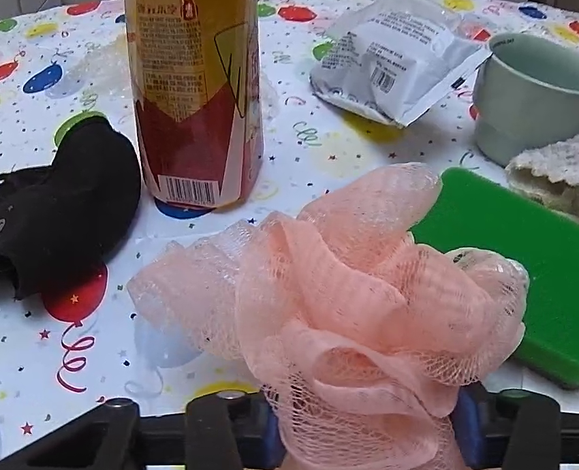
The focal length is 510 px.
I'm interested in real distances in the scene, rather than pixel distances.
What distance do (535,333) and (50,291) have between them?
0.236m

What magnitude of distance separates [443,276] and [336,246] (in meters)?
0.027

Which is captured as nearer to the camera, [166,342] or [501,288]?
[501,288]

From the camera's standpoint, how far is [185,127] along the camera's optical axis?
252 mm

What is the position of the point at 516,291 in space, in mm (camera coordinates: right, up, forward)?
(56, -14, 118)

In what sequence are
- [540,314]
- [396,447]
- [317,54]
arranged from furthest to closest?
[317,54]
[540,314]
[396,447]

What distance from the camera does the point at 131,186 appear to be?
0.927 ft

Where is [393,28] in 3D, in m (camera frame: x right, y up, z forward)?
(0.065, 0.137, 0.314)

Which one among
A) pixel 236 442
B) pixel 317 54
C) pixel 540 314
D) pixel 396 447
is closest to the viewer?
pixel 236 442

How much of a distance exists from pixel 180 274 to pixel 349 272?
60 millimetres

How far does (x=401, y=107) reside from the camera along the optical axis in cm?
29.2

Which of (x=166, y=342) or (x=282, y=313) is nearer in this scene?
(x=282, y=313)

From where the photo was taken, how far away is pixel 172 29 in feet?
0.711

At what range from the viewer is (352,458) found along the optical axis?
0.366 ft

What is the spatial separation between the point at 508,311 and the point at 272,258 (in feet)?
0.198

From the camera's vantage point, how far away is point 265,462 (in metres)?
0.094

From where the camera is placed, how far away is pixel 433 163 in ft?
1.071

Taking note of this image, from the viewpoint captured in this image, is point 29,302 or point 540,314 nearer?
point 540,314

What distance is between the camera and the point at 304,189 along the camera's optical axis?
0.305 metres

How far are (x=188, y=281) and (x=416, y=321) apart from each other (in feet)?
0.234

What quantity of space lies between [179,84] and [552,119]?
21.3 cm

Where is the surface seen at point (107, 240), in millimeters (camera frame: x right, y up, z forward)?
(-98, -2, 261)

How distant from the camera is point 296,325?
0.120 meters
